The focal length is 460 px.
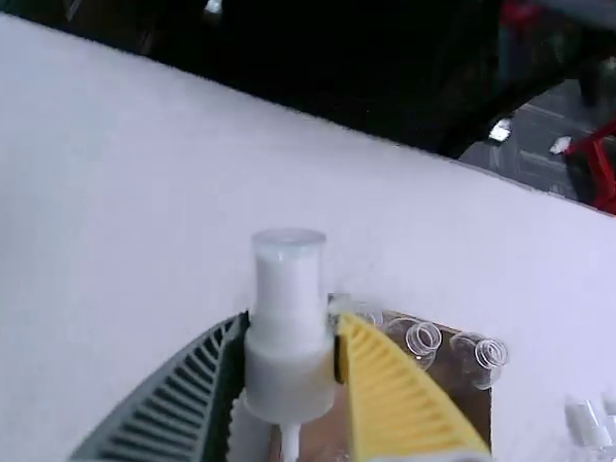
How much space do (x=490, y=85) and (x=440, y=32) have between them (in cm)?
14.2

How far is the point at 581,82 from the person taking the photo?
6.415 ft

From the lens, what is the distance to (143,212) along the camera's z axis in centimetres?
40.3

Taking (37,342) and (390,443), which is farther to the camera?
(37,342)

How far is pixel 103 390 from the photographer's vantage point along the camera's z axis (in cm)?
33.7

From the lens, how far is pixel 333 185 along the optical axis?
0.473 m

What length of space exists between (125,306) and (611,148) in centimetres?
197.8

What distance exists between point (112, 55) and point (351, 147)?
0.259 meters

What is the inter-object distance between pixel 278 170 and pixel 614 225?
0.415 meters

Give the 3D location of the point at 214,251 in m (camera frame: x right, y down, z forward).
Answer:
(-0.082, 0.018, 0.407)

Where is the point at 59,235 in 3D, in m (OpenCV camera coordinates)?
(-0.201, 0.003, 0.374)

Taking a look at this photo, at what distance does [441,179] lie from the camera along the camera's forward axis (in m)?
0.517

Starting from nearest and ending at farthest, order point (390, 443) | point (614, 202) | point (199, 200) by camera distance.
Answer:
point (390, 443) < point (199, 200) < point (614, 202)

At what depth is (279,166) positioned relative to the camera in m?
0.465

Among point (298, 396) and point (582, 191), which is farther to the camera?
point (582, 191)

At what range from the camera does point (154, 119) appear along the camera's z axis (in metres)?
0.444

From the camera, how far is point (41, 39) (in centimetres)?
44.4

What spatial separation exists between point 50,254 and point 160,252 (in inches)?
3.23

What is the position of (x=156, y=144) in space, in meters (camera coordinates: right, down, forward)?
(-0.142, -0.081, 0.434)

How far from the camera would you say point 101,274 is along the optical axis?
1.218 feet

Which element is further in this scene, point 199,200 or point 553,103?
point 553,103

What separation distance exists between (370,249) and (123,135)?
0.256 metres

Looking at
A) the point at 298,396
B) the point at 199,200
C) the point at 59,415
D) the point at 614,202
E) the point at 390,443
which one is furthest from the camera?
the point at 614,202
